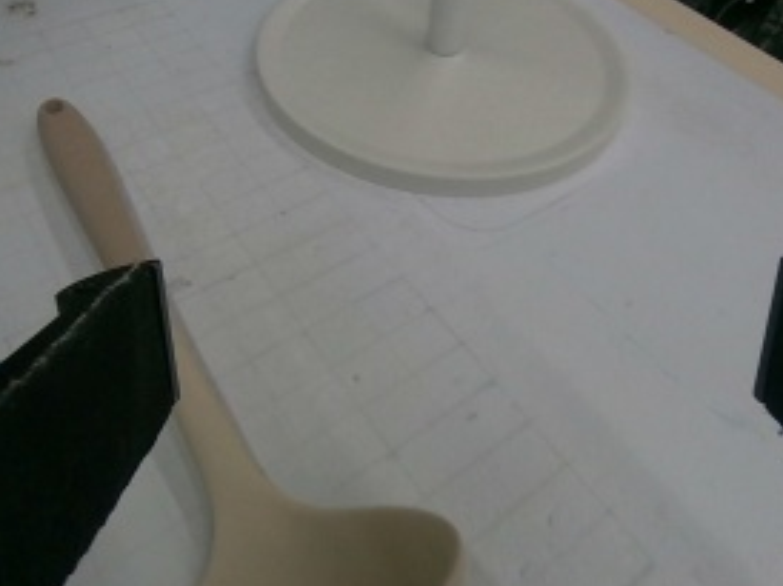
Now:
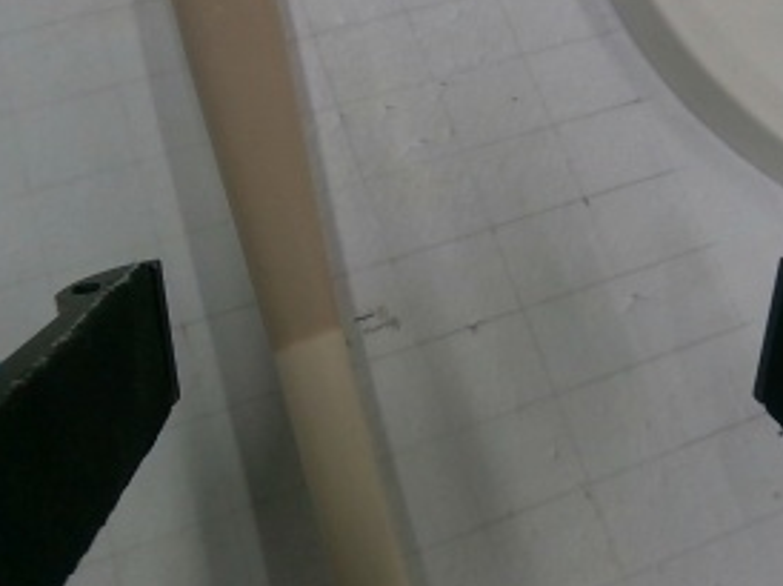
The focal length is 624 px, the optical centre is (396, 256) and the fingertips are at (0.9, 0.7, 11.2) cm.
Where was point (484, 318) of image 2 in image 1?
[236, 272]
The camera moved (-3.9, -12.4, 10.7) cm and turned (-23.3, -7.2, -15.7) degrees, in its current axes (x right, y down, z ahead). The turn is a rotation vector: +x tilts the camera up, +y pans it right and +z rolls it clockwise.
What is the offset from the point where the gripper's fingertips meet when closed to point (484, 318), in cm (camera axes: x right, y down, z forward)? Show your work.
In image 1: (236, 272)
Lens distortion: small
With the camera's turn undone = (236, 272) rotated by (23.3, 7.2, 15.7) degrees = (345, -26)
Parallax in y = -26 - 318 = -344 px
Pixels from centre = -26 - 256 = -282 px
Depth = (focal length * move down - pixels from centre * move ahead) / parallax = (624 * (-12.4) - (-282) * 10.7) / (-344) = (-7737.6 - (-3017.4)) / (-344) = -4720.2 / (-344) = 13.7 cm
Right of the camera = (x - centre x) * depth / focal length = (484 - 396) * 13.7 / 624 = 1.9 cm
Down from the camera = (y - centre y) * depth / focal length = (318 - 256) * 13.7 / 624 = 1.4 cm
From the fingertips = (right, down, depth) - fingertips = (1.9, 1.4, 13.7) - (0.9, 0.7, 11.2) = (1.0, 0.7, 2.5) cm
Between the fingers? no
